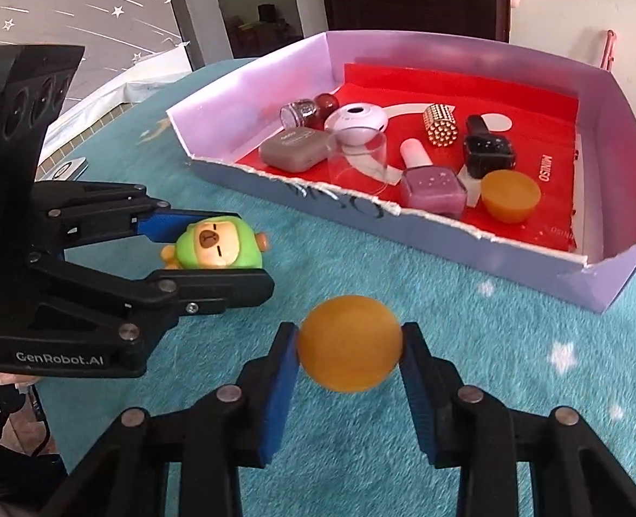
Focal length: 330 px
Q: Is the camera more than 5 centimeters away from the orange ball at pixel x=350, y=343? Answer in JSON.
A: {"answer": true}
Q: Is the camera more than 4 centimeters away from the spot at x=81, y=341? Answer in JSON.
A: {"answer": true}
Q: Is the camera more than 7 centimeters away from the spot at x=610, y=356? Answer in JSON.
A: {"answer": true}
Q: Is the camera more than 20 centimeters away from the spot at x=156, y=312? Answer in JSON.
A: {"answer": false}
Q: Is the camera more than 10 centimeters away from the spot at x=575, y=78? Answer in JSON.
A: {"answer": true}
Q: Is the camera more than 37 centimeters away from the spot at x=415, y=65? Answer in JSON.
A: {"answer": false}
